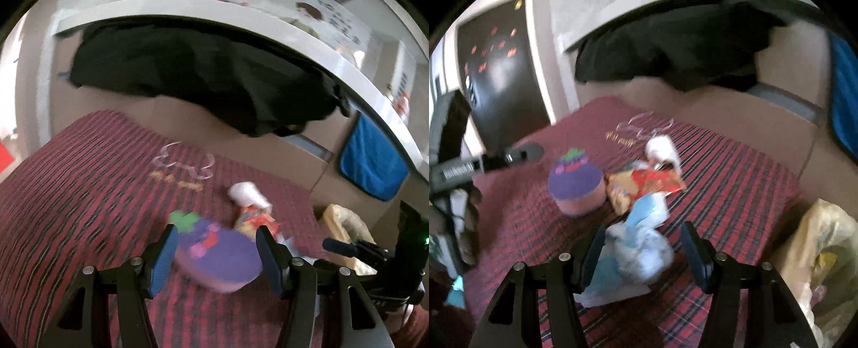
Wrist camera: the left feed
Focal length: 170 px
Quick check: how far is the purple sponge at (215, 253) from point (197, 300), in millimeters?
That's roughly 53 millimeters.

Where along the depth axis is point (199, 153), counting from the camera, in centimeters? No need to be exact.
The camera is 36 centimeters from point (199, 153).

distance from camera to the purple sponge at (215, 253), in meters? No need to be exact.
Looks like 0.15 meters.

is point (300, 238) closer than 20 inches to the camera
Yes

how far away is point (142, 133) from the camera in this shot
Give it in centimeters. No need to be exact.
About 36 centimeters.

